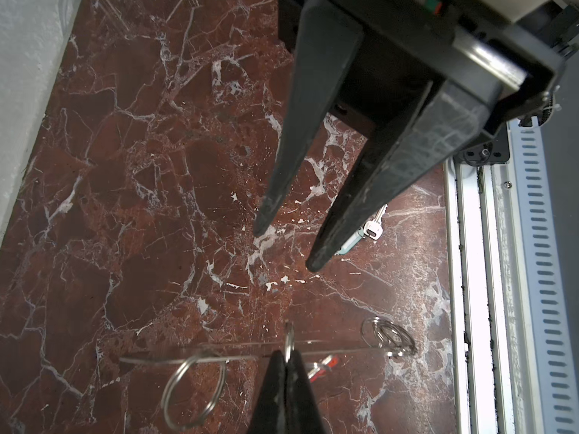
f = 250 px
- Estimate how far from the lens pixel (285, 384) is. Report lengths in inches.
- I'd say 2.9 in.
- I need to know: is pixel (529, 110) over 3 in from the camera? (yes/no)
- Yes.
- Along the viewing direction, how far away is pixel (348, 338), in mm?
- Close to 335 mm.
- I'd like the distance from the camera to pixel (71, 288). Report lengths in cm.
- 39.3 cm or so.
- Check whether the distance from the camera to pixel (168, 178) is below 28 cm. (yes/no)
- No.
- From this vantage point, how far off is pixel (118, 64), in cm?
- The depth is 49.0 cm.
